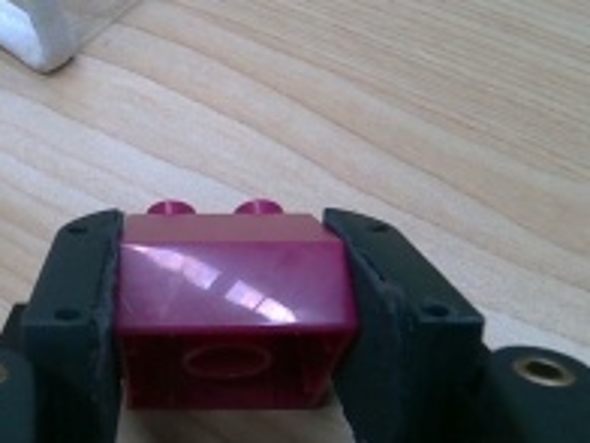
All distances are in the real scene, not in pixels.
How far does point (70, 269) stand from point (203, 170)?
6.5cm

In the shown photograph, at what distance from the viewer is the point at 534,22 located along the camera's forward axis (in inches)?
6.89

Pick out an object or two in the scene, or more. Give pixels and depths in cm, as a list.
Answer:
- magenta toy brick (233, 308): 7.9 cm

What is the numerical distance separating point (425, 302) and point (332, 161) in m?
0.072

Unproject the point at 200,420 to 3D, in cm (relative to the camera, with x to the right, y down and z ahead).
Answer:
(-1.4, 3.0, 9.7)

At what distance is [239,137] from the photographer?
0.143 m

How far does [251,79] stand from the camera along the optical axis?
0.501ft

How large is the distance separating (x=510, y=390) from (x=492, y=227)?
0.074 meters

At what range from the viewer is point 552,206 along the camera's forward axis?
0.469ft

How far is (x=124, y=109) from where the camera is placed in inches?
5.63

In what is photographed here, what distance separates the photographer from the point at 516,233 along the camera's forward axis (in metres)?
0.138

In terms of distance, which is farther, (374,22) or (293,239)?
(374,22)

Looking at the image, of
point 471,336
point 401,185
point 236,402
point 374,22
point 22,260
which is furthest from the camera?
point 374,22

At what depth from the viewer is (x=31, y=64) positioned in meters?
0.144

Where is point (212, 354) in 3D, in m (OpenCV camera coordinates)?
(-0.011, 0.018, 0.086)

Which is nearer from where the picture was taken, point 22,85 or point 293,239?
point 293,239

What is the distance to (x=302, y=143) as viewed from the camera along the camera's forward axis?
5.67 inches

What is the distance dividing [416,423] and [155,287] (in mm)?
33
